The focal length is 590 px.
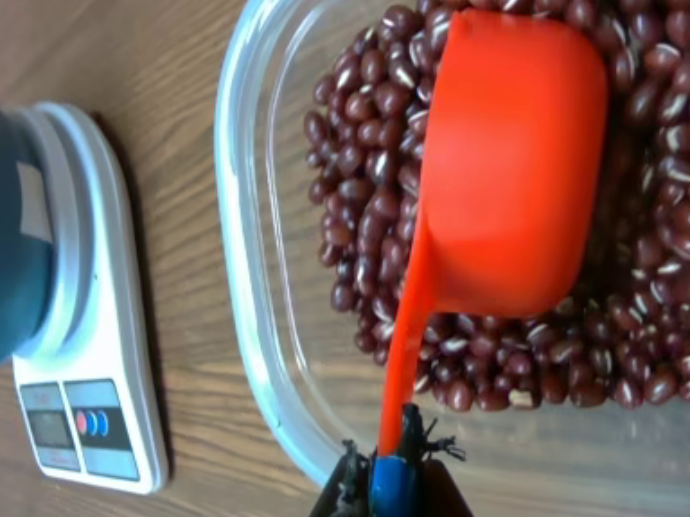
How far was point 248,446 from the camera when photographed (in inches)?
10.39

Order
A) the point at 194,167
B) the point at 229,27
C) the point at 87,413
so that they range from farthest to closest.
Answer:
the point at 87,413 > the point at 194,167 > the point at 229,27

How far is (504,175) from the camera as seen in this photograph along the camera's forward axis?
99 millimetres

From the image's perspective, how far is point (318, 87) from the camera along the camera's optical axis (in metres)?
0.14

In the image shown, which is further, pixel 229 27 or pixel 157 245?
pixel 157 245

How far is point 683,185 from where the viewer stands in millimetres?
102

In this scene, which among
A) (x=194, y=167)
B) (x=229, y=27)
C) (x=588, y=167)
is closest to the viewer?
(x=588, y=167)

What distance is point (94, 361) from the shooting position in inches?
12.51

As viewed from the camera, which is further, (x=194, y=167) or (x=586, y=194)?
(x=194, y=167)

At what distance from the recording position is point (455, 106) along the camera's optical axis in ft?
0.34

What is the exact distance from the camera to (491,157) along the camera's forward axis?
10.0 cm

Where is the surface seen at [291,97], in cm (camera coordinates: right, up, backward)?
(-1.2, 3.7, -13.6)

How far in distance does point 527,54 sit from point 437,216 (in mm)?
33

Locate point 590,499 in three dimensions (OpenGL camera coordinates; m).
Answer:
(0.067, -0.067, -0.152)

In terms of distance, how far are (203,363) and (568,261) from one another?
21.9 cm

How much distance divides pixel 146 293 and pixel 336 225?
20.8cm

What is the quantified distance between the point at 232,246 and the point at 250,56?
4.1 cm

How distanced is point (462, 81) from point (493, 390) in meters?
0.07

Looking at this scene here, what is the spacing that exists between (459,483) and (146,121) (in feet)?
0.79

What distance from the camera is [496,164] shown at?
0.10 meters

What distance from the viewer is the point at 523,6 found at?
0.367 feet

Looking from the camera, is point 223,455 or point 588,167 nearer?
point 588,167

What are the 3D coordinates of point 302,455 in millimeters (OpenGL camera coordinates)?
(-8, -41, -121)
